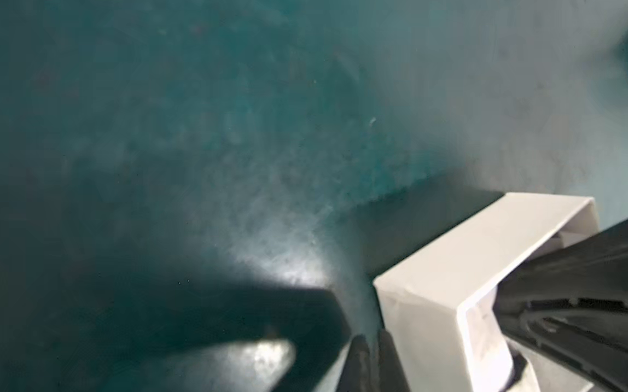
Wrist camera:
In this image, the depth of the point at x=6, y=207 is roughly 7.3 cm.
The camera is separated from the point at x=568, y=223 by 12.0 cm.
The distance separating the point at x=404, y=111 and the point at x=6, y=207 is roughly 9.3 cm.
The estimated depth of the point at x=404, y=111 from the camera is 11.0 cm.
